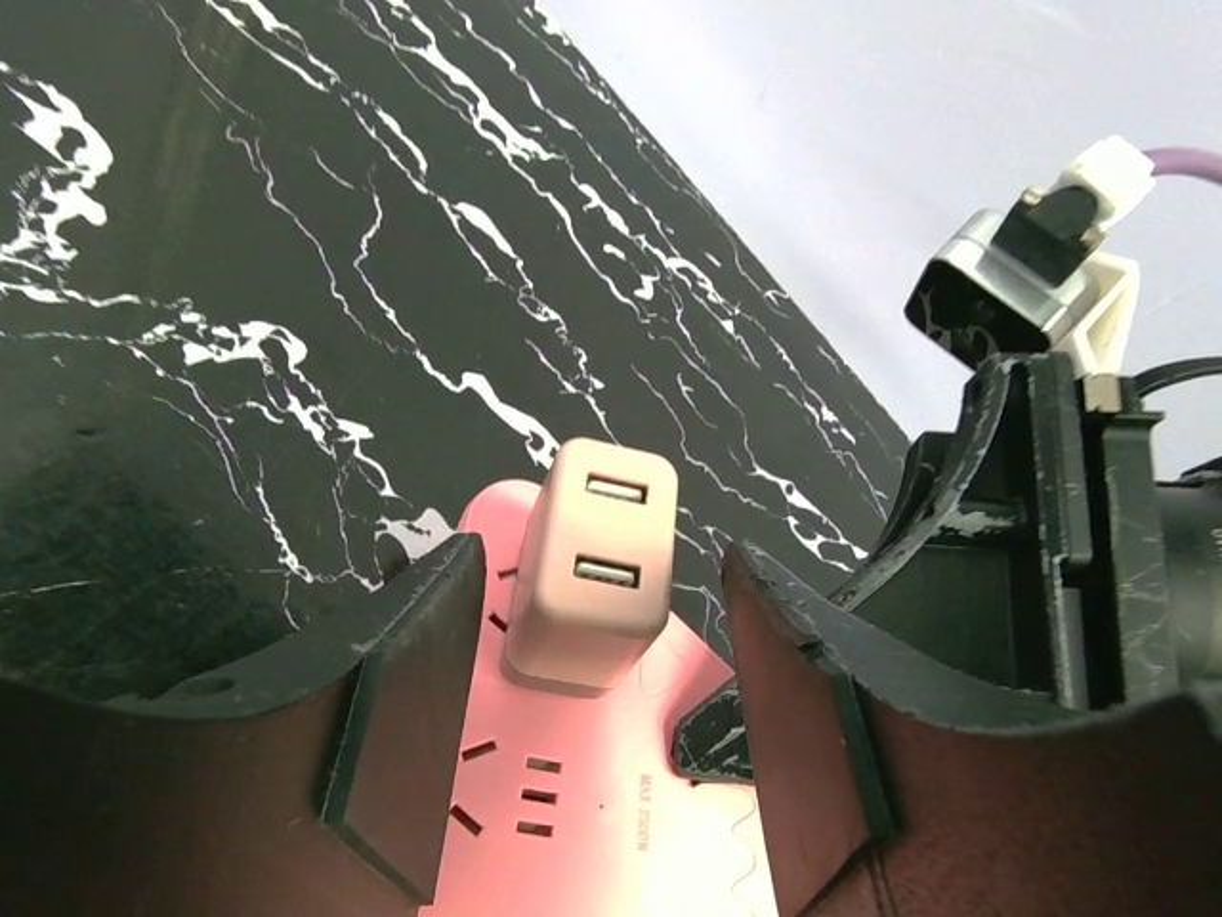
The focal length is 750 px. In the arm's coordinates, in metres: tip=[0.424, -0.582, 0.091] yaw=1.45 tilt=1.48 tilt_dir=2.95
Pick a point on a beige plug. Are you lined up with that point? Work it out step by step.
Beige plug: pixel (592, 591)
Spot straight below the gripper: (604, 562)
Error right in the picture ≈ -0.006 m
Error up in the picture ≈ -0.010 m
Picture right, in the arm's axes = (cos(yaw), sin(yaw)) = (cos(1.45), sin(1.45)) = (0.121, 0.993)
Picture up, in the arm's axes = (-sin(yaw), cos(yaw)) = (-0.993, 0.121)
Move = error right × picture right + error up × picture up = -0.006 × (0.121, 0.993) + (-0.010) × (-0.993, 0.121) = (0.009, -0.007) m
Goal = tip + move = (0.424, -0.582) + (0.009, -0.007) = (0.433, -0.589) m
Distance to move = √(0.009² + (-0.007)²) = 0.011 m
Lined up (within 0.02 m)? 0.011 < 0.02, so yes
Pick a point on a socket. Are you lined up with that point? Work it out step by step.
Socket: pixel (575, 820)
Spot straight below the gripper: (604, 562)
Error right in the picture ≈ 0.016 m (measured in the arm's xy plane; from this camera angle, the point appears left of the landing spot)
Error up in the picture ≈ -0.042 m
Picture right, in the arm's axes = (cos(yaw), sin(yaw)) = (cos(1.45), sin(1.45)) = (0.121, 0.993)
Picture up, in the arm's axes = (-sin(yaw), cos(yaw)) = (-0.993, 0.121)
Move = error right × picture right + error up × picture up = 0.016 × (0.121, 0.993) + (-0.042) × (-0.993, 0.121) = (0.044, 0.011) m
Goal = tip + move = (0.424, -0.582) + (0.044, 0.011) = (0.468, -0.571) m
Distance to move = √(0.044² + 0.011²) = 0.045 m
Lined up (within 0.02 m)? 0.045 ≥ 0.02, so no
